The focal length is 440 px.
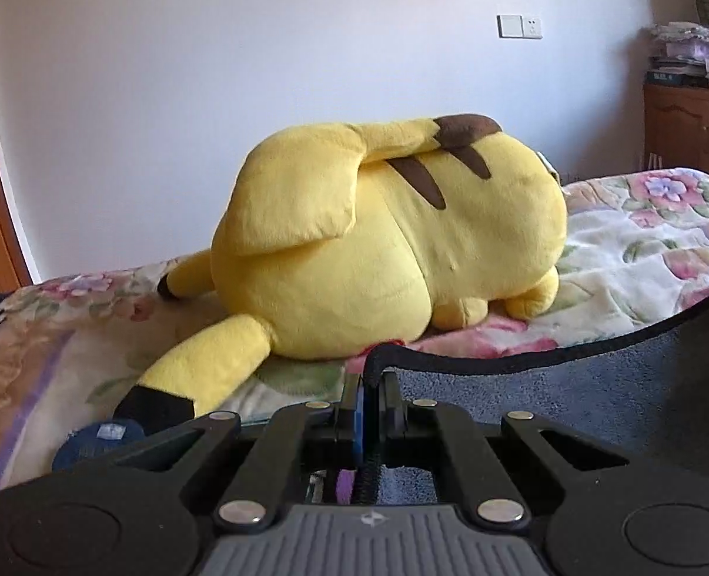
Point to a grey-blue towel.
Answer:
(635, 404)

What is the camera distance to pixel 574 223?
64.8 centimetres

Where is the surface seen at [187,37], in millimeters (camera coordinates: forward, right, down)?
(1154, -542, -789)

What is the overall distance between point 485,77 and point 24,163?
66.09 inches

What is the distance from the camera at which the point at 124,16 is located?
108.0 centimetres

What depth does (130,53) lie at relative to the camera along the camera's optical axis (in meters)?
1.140

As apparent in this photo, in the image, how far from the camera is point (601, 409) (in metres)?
0.180

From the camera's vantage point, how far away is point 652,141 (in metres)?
1.395

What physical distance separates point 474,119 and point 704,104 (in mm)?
1338

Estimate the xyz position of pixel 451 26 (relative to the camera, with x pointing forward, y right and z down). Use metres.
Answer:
(1.230, 0.309, -0.862)

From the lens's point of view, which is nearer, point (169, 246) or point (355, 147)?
point (355, 147)

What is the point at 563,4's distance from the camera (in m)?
1.206

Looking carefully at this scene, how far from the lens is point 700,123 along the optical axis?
110.1 cm

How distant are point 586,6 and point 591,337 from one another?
1499 millimetres

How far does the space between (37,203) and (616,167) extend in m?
2.246

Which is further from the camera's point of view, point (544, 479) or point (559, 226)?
point (559, 226)

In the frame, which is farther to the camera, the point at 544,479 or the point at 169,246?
the point at 169,246

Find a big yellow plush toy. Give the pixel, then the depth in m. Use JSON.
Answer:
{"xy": [383, 240], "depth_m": 0.401}

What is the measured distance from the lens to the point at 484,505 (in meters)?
0.060
